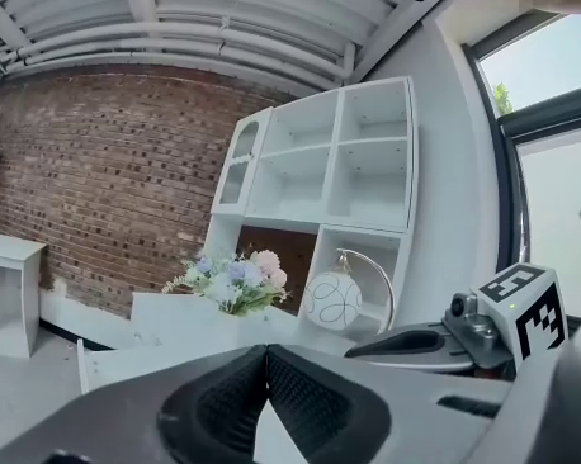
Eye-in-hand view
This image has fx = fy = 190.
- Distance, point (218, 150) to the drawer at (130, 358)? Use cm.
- Around 141.6 cm, point to point.
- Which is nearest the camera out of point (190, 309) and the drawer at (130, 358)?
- The drawer at (130, 358), by the look of it.
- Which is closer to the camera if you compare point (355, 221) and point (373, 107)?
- Point (355, 221).
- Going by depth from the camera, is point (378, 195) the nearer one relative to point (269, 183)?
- yes
